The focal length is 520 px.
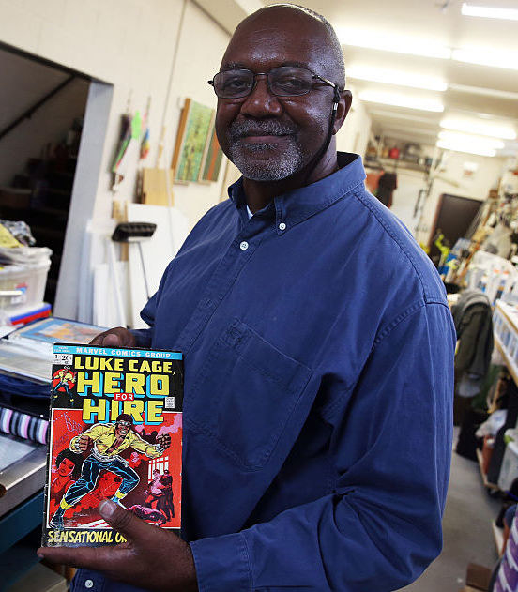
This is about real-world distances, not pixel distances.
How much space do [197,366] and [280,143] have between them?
1.58 feet

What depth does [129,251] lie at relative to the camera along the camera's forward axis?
4039mm

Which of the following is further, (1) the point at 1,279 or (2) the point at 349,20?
(2) the point at 349,20

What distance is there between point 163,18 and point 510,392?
3698mm

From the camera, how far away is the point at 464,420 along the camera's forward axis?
4.95 metres

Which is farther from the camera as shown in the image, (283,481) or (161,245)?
(161,245)

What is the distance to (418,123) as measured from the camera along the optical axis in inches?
410

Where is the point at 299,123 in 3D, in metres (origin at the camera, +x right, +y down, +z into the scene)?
(0.08, -0.35, 1.08)

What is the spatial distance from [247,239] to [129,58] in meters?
2.94

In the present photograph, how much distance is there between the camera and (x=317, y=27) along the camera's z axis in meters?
1.08

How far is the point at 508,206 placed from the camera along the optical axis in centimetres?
873

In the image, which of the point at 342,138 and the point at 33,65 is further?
the point at 342,138

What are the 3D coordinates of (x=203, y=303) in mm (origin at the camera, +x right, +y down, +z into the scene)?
(-119, 16, 1118)

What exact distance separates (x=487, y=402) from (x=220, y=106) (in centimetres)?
483

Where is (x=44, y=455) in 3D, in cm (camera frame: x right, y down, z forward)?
(-60, 44, 146)

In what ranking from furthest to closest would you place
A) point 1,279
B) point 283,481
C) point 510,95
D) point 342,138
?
point 342,138 → point 510,95 → point 1,279 → point 283,481

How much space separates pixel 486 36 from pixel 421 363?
4.76 metres

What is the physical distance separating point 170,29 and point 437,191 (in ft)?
39.6

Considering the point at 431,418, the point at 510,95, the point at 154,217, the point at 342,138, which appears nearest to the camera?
the point at 431,418

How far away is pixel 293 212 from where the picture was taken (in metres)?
1.07

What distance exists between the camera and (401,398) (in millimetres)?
838

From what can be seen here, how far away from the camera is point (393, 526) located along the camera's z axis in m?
0.85

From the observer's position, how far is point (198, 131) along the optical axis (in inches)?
187
